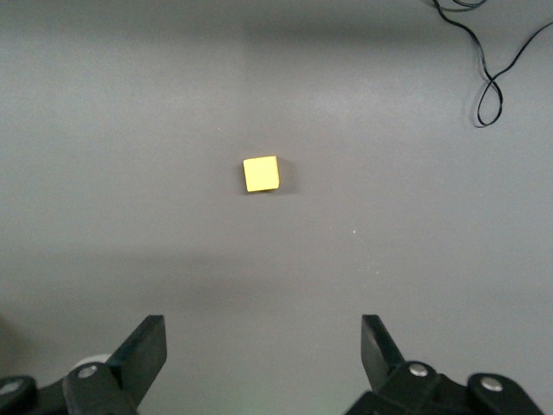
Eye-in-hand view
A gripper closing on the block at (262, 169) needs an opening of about 5 cm.
